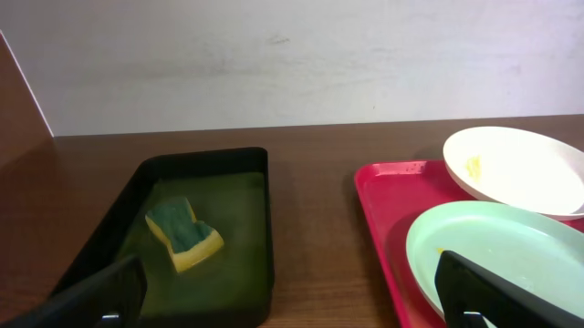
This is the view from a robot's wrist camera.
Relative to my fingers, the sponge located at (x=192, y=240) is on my left.
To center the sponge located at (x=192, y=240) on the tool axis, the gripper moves 10.5 centimeters to the left and 13.6 centimeters down.
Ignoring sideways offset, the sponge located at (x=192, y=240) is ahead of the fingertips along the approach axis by 17.3 centimeters.
